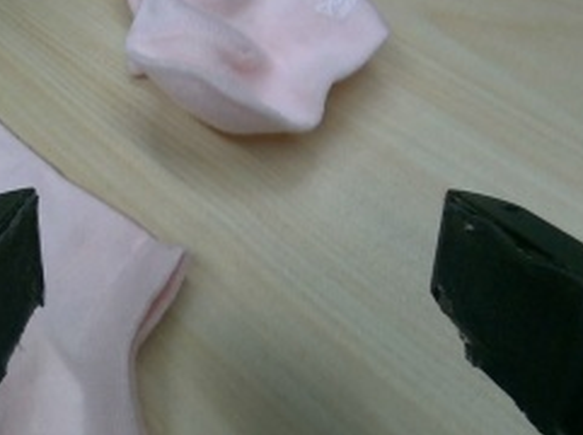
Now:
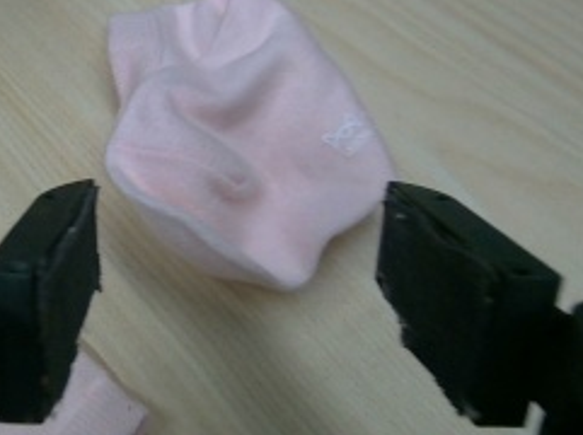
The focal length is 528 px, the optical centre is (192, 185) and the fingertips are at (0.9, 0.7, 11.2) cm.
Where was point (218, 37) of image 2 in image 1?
out of view
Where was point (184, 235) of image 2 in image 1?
[198, 88]
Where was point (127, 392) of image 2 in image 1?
[166, 243]
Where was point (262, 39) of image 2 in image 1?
out of view
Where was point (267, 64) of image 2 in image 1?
out of view
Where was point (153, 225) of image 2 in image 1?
[171, 90]
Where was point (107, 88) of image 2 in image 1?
[122, 14]
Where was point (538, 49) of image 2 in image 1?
out of view
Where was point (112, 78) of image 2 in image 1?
[126, 1]
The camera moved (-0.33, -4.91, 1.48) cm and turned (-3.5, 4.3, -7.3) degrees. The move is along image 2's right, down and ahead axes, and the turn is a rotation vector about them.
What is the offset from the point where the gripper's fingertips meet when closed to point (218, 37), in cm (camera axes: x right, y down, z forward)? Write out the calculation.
Match in image 1: out of view, so can't triangulate
Depth ≈ 18.1 cm
Right of the camera = (x - centre x) * depth / focal length = (218 - 192) * 18.1 / 528 = 0.9 cm
Down from the camera = (y - centre y) * depth / focal length = (37 - 185) * 18.1 / 528 = -5.1 cm
From the fingertips = (right, down, depth) - fingertips = (0.9, -5.1, 18.1) - (0.9, 0.7, 11.2) = (0.0, -5.8, 6.9) cm
Is that point where the fingertips would close? no
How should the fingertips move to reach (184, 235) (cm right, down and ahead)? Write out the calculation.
Match in image 1: (198, 88)
Lens distortion: small
Corrected for the turn = (198, 88) rotated by (3.5, -4.3, 7.3) degrees = (173, 53)
Parallax in y = 53 - 235 = -182 px
Pixels from centre = 53 - 185 = -132 px
Depth = (focal length * move down - pixels from centre * move ahead) / parallax = (528 * (-4.91) - (-132) * 1.48) / (-182) = (-2592.48 - (-195.36)) / (-182) = -2397.12 / (-182) = 13.2 cm
Right of the camera = (x - centre x) * depth / focal length = (184 - 192) * 13.2 / 528 = -0.2 cm
Down from the camera = (y - centre y) * depth / focal length = (235 - 185) * 13.2 / 528 = 1.2 cm
From the fingertips = (right, down, depth) - fingertips = (-0.2, 1.2, 13.2) - (0.9, 0.7, 11.2) = (-1.1, 0.5, 2.0) cm
Is that point where the fingertips would close? no
